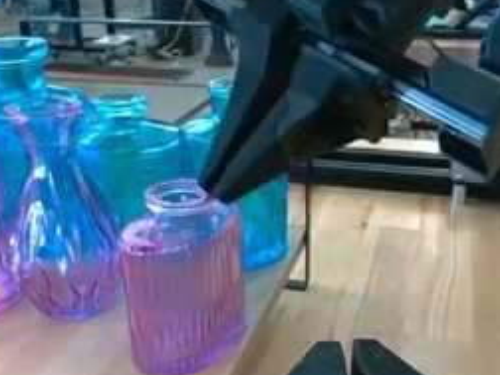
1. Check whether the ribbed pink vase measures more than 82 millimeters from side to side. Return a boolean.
false
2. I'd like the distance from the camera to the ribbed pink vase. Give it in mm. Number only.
298
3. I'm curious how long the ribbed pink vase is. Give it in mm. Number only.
93
